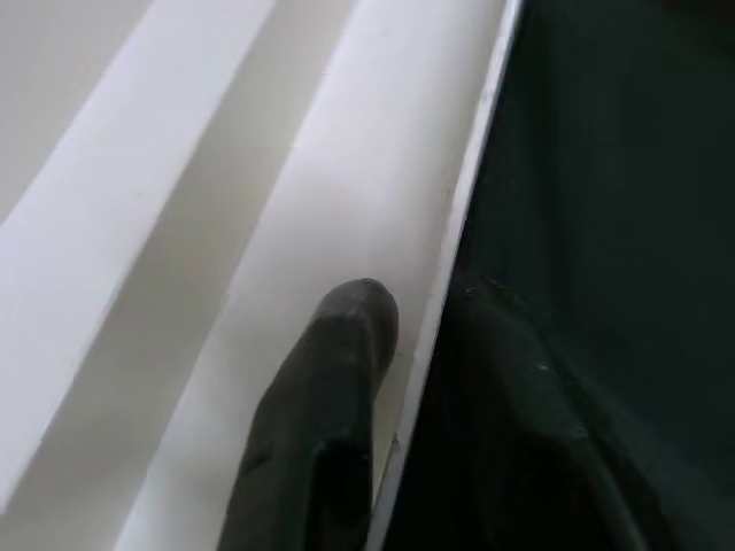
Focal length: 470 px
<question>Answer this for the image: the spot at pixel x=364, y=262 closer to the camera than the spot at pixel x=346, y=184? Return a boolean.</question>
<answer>true</answer>
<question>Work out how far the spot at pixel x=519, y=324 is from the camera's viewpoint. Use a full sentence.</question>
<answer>In camera coordinates, the spot at pixel x=519, y=324 has a depth of 69 millimetres.</answer>
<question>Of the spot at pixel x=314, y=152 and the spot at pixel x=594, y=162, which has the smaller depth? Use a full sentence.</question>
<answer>Comparing the spot at pixel x=314, y=152 with the spot at pixel x=594, y=162, the nearer to the camera is the spot at pixel x=594, y=162.</answer>
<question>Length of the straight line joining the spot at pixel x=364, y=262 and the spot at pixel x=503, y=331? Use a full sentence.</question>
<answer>The Euclidean distance from the spot at pixel x=364, y=262 to the spot at pixel x=503, y=331 measures 75 millimetres.</answer>
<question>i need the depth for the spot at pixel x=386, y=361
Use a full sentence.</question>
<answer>Looking through the camera, the spot at pixel x=386, y=361 is about 80 millimetres away.</answer>
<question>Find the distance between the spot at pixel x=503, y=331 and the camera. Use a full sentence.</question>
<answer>From the lens, the spot at pixel x=503, y=331 is about 67 millimetres away.</answer>
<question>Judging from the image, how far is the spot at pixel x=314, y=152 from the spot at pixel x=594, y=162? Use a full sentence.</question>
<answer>From the spot at pixel x=314, y=152 to the spot at pixel x=594, y=162 it is 93 millimetres.</answer>
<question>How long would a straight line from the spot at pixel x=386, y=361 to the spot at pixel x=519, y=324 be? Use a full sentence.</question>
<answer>The segment joining the spot at pixel x=386, y=361 and the spot at pixel x=519, y=324 has a length of 23 millimetres.</answer>
